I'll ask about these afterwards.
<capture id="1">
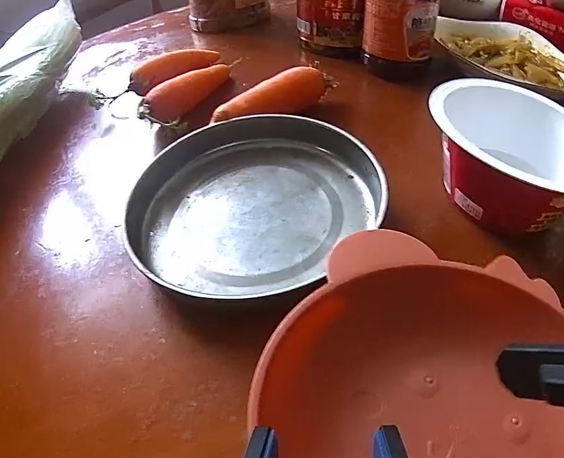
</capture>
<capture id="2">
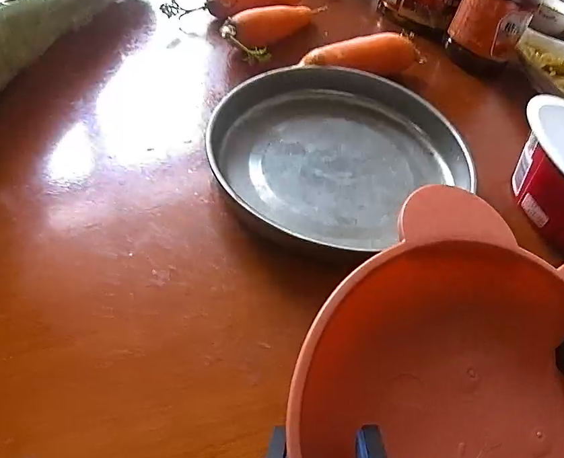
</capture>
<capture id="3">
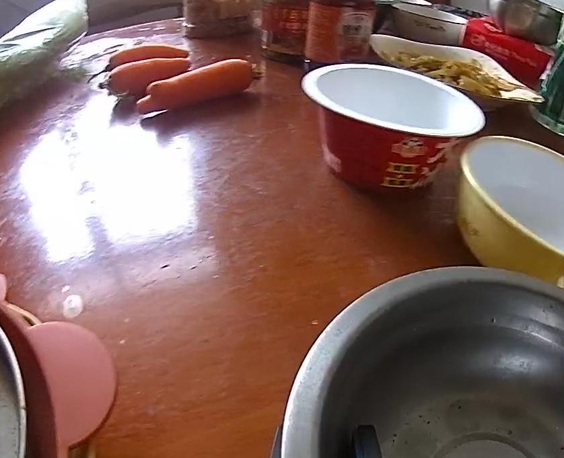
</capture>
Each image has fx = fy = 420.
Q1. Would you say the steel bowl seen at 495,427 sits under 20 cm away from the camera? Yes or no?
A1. yes

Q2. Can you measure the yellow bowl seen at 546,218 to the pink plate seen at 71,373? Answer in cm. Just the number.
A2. 26.3

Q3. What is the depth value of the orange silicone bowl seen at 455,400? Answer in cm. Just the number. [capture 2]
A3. 12.9

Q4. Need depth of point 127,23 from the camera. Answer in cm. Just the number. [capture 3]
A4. 114.5

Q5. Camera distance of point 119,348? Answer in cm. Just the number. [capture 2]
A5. 15.5

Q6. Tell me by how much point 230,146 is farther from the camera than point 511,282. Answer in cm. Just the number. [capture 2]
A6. 7.9

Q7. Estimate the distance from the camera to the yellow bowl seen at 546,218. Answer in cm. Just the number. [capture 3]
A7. 22.3

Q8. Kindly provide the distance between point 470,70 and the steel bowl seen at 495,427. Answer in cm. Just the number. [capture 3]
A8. 39.0

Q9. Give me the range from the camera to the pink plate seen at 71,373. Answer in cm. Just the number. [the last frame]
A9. 11.6

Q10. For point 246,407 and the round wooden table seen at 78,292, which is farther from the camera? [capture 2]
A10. round wooden table seen at 78,292

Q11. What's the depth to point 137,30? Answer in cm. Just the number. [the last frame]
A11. 60.7

